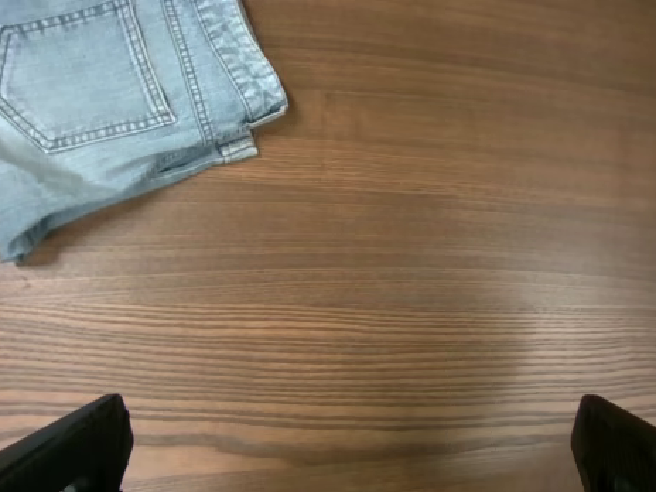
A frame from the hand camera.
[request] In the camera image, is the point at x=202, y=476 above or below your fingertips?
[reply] The point at x=202, y=476 appears below the fingertips in the camera image.
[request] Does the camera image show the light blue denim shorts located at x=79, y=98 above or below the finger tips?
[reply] The light blue denim shorts located at x=79, y=98 appears above the finger tips in the camera image.
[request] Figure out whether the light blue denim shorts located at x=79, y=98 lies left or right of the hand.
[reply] Left, that's it.
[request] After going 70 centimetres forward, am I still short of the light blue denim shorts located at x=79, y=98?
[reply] No.
